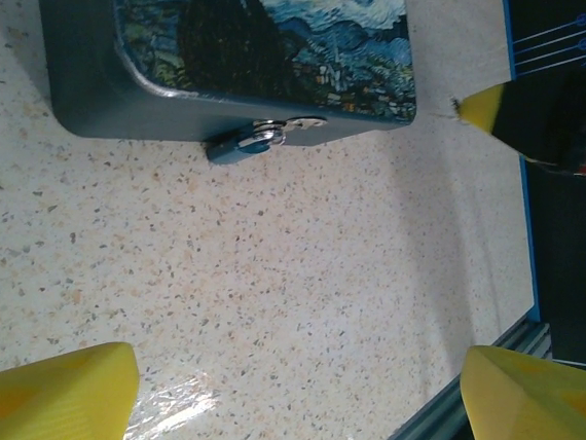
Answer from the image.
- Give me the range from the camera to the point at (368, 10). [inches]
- about 7.9 inches
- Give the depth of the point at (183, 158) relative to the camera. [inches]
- about 8.1 inches
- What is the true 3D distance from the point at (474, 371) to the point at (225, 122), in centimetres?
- about 13.1 centimetres
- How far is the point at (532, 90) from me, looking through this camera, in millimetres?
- about 258 millimetres
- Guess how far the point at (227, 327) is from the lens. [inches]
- about 8.6 inches
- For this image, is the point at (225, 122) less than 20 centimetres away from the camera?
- yep
